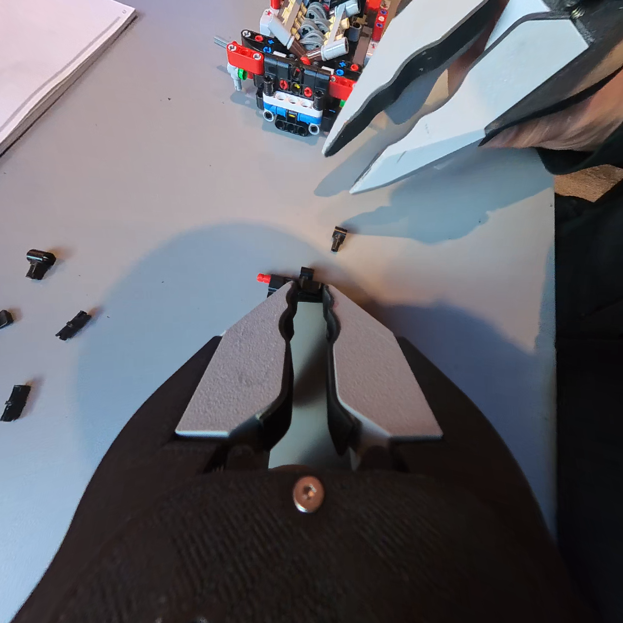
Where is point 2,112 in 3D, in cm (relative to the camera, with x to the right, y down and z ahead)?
(-18.7, -12.0, 15.8)

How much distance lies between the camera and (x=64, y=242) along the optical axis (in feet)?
0.48

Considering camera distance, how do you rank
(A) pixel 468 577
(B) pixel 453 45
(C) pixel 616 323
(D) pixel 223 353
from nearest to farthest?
(A) pixel 468 577, (D) pixel 223 353, (B) pixel 453 45, (C) pixel 616 323

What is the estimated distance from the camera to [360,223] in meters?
0.17

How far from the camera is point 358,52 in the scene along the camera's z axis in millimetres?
197

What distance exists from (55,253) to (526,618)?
8.55 inches

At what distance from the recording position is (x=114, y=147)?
0.546 feet

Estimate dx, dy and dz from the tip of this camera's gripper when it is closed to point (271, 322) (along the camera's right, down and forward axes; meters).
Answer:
(-0.015, 0.019, -0.051)

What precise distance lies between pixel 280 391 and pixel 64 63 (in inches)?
10.35

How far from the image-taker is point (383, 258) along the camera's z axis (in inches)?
6.68

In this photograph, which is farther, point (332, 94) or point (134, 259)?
point (332, 94)

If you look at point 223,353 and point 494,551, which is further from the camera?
point 223,353

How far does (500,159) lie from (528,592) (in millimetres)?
258

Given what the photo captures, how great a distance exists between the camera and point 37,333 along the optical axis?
134 millimetres

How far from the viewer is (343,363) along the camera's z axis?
0.275ft

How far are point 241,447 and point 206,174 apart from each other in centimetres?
17.0

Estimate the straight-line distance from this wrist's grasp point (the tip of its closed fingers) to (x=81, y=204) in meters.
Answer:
0.14

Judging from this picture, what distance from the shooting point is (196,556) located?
42mm

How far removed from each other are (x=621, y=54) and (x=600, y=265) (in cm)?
12.2

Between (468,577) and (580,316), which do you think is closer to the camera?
(468,577)

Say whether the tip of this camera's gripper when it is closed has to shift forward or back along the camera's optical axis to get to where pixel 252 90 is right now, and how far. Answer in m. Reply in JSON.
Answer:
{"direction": "forward", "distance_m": 0.040}

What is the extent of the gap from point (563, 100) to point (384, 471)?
6.12 inches

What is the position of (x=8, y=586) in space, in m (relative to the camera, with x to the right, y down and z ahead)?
(-0.125, 0.114, 0.108)

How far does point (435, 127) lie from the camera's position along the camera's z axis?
4.82 inches

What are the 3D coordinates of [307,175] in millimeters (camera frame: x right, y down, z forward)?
(-3, -93, 179)

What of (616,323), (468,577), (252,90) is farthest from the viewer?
(252,90)

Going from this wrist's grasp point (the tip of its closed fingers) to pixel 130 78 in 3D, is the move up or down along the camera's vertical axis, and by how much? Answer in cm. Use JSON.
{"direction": "up", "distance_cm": 14.7}
